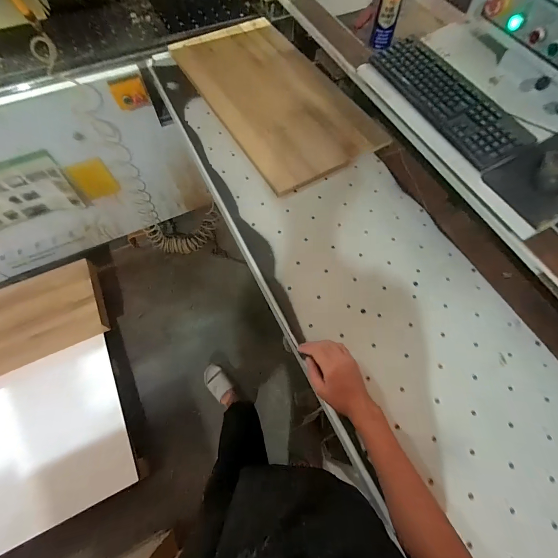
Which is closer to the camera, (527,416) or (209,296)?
(527,416)

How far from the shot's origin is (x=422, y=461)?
0.54 m

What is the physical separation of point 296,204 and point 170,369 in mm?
1247

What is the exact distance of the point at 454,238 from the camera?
739 millimetres

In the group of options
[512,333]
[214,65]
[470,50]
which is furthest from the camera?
[214,65]

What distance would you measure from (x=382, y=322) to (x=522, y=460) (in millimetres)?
346

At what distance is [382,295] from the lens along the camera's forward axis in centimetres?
67.0

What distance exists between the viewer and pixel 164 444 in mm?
1499

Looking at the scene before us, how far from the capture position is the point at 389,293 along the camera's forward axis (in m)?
0.67

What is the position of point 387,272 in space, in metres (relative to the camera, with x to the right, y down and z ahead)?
(0.263, -0.017, 0.695)

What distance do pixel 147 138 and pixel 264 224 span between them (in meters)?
0.88

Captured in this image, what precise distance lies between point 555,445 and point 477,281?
34.2 cm

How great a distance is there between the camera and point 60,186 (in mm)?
1243

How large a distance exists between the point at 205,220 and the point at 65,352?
1.02m

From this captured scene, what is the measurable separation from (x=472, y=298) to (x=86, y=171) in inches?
58.87

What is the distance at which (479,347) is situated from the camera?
2.048 feet

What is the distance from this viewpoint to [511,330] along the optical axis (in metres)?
0.64

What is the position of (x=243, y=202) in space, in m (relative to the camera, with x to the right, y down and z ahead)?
(-0.096, -0.206, 0.769)

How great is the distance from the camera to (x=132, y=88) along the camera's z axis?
102.1 cm

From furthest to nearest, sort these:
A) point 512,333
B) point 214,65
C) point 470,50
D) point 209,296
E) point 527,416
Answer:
1. point 209,296
2. point 214,65
3. point 470,50
4. point 512,333
5. point 527,416

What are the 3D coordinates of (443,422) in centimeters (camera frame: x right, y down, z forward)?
(32.3, 28.3, 56.4)

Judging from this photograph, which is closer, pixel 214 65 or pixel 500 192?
pixel 500 192

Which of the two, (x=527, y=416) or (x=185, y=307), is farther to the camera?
(x=185, y=307)
